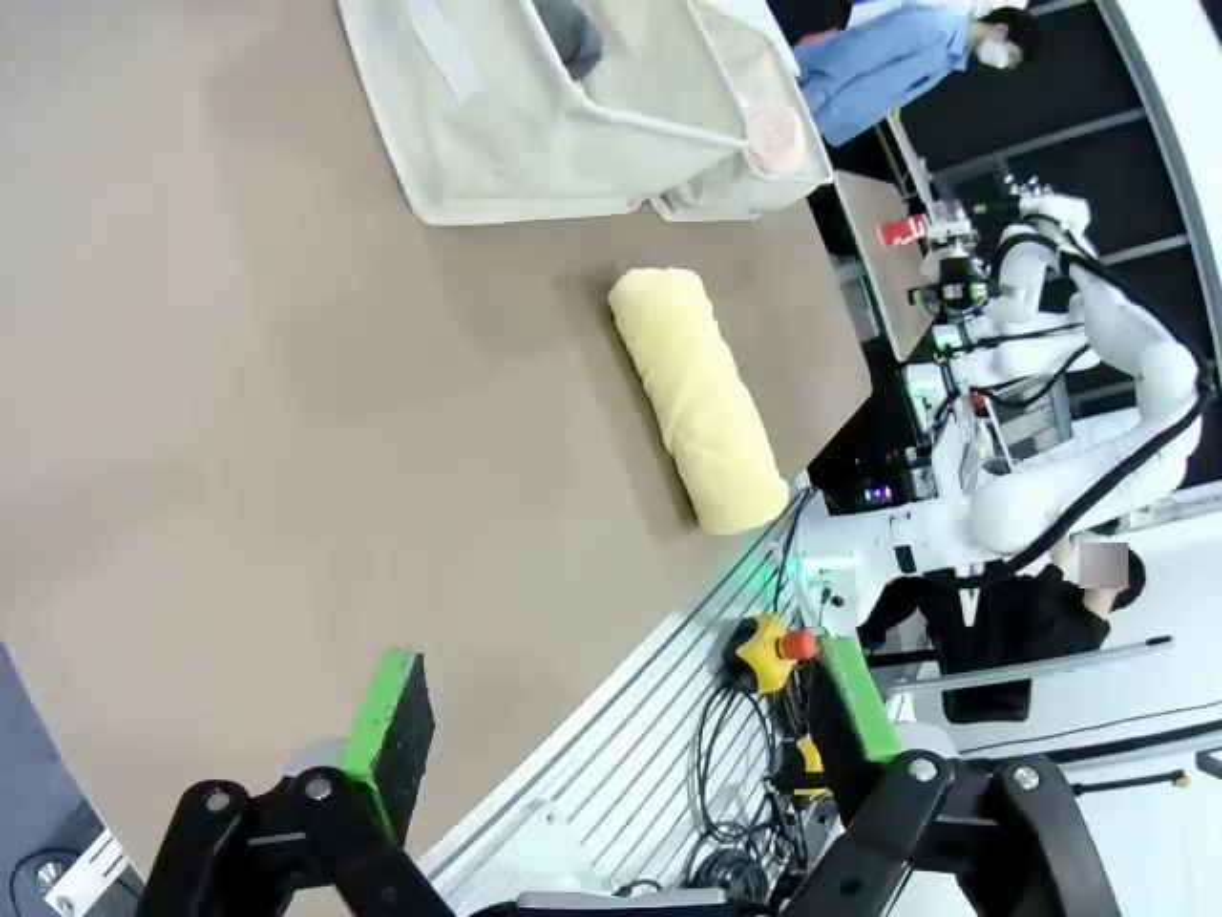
Q1. In the image, to move the basket at (554, 115) to the yellow towel at (697, 398), is the direction down or up?
A1. Down.

Q2. Is the yellow towel at (697, 398) farther from the camera than the basket at (554, 115)? Answer farther if so, closer if not.
A2. Farther.

Q3. Compared with 15 cm, is the yellow towel at (697, 398) narrower? (yes/no)
A3. Yes.

